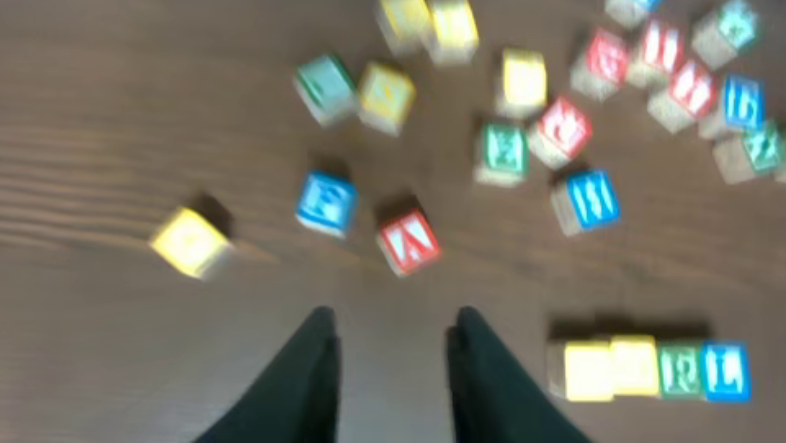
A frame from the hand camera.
The separation between the fingertips and the yellow cube at pixel (187, 241) measures 10 inches.
The remaining forward travel before the fingers are even with the yellow block at pixel (634, 352) is 7 inches.
The end effector points straight at the yellow block at pixel (634, 352) after shifting 6 inches to the right and 7 inches down.
